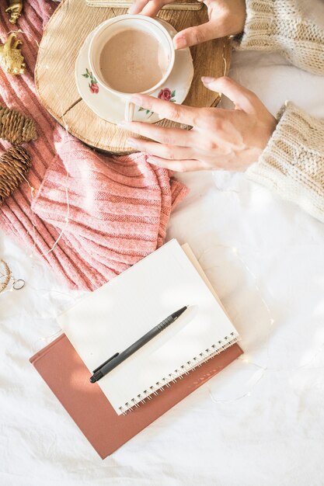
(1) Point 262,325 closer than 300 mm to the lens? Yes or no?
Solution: No
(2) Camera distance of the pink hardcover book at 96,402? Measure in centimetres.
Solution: 84.8
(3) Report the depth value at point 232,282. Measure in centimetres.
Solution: 86.6
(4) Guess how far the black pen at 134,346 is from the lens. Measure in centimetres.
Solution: 83.7
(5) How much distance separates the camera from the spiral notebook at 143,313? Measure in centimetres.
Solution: 85.0
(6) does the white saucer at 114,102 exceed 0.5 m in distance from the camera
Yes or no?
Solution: Yes
